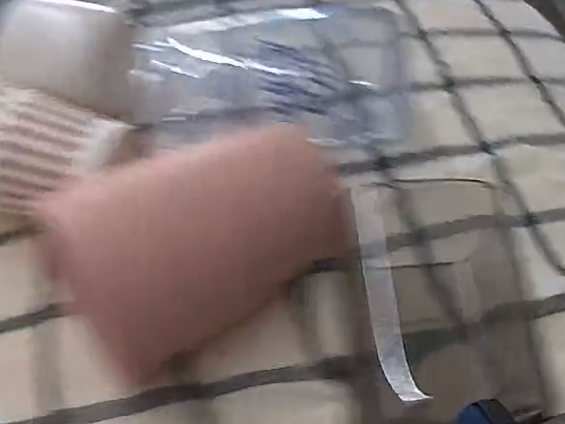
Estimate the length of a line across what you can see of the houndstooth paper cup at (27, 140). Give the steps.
True span ≈ 5.5 cm
Edge pixels: (7, 209), (41, 93)
Apparent span = √((41 - 7)² + (209 - 93)²) = 121 px
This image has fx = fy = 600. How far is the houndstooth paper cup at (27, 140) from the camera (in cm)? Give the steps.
Distance = focal length · true span / apparent span = 600 · 5.5 / 121 = 27.3 cm
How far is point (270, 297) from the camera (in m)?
0.222
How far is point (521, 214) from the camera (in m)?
0.253
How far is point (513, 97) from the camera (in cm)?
30.6
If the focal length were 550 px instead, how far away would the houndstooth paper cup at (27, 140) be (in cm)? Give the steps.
Distance = focal length · true span / apparent span = 550 · 5.5 / 121 = 25.0 cm
